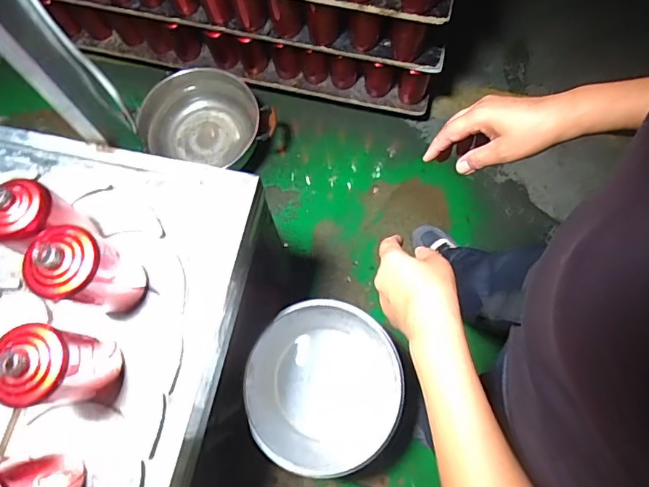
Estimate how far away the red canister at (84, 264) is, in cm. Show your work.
Endpoints: (23, 255), (147, 279)
Physical size ≈ 15.1 cm
Size in pixels = sqrt((147 - 23)^2 + (279 - 255)^2) = 126 px
Focal length ≈ 500 px
Depth = focal length * physical size / size in pixels = 500 * 15.1 / 126 = 59.9 cm
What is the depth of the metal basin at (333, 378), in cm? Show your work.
Endpoints: (323, 298), (323, 479)
Physical size ≈ 44.4 cm
Size in pixels = 479 - 298 = 181 px
Depth = focal length * physical size / size in pixels = 500 * 44.4 / 181 = 122.7 cm
